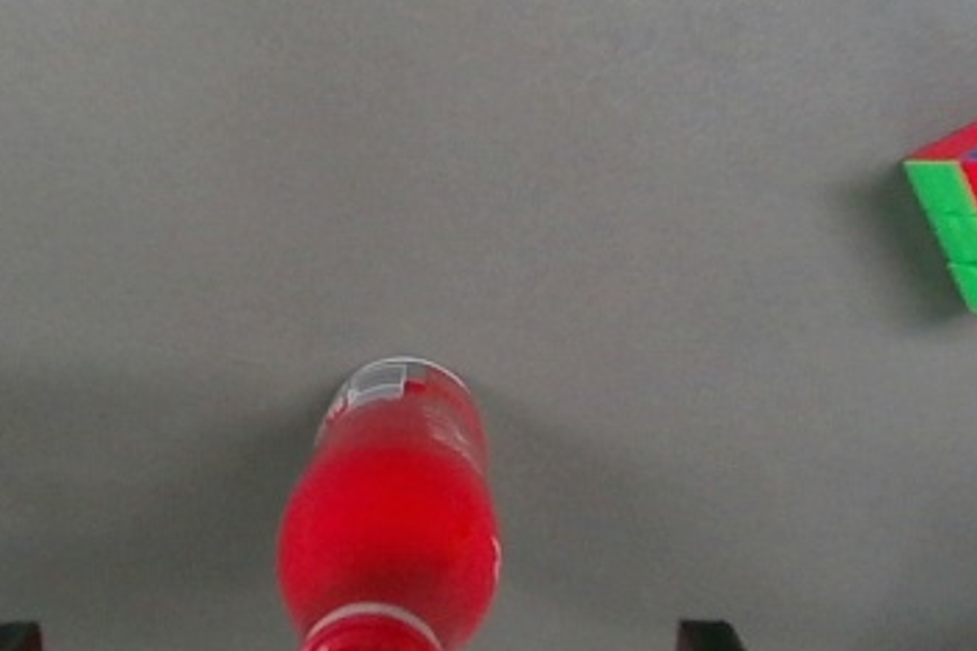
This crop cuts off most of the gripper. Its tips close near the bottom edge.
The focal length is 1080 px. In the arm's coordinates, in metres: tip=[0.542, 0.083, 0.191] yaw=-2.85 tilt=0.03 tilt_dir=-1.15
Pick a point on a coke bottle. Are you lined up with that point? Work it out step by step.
Coke bottle: at (385, 577)
Where the gripper would land: (378, 462)
Gap right in the image ≈ 0.003 m
Gap up in the image ≈ -0.014 m
Image right, in the arm's axes = (cos(yaw), sin(yaw)) = (cos(-2.85), sin(-2.85)) = (-0.958, -0.287)
Image up, in the arm's axes = (-sin(yaw), cos(yaw)) = (0.287, -0.958)
Move = gap right * image right + gap up * image up = 0.003 * (-0.958, -0.287) + (-0.014) * (0.287, -0.958) = (-0.007, 0.013) m
New position = tip + move = (0.542, 0.083) + (-0.007, 0.013) = (0.535, 0.096) m
Distance to move = sqrt((-0.007)^2 + 0.013^2) = 0.015 m
Lined up (within 0.02 m)? 0.015 < 0.02, so yes
